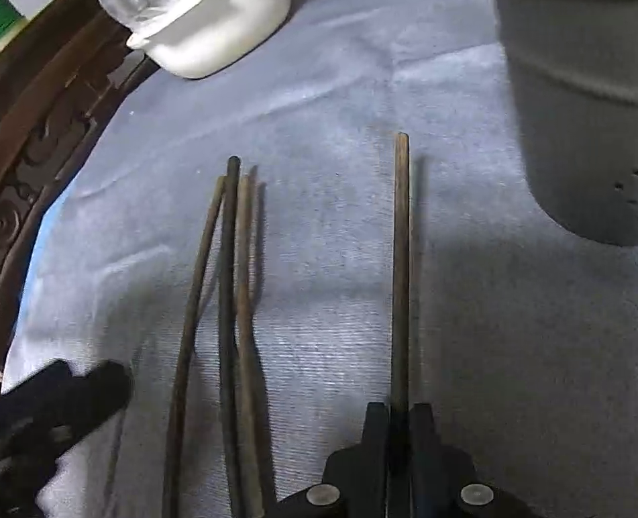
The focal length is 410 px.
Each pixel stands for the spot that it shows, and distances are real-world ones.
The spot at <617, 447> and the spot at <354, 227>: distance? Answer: They're about 0.135 m apart.
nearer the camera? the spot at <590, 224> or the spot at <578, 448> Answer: Looks like the spot at <578, 448>.
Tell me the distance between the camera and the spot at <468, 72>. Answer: Roughly 0.204 m from the viewpoint.
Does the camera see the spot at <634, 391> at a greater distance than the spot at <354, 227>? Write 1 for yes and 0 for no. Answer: 0
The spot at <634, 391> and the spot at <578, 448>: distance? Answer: It's about 0.026 m.
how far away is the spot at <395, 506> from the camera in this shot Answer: Roughly 0.107 m.
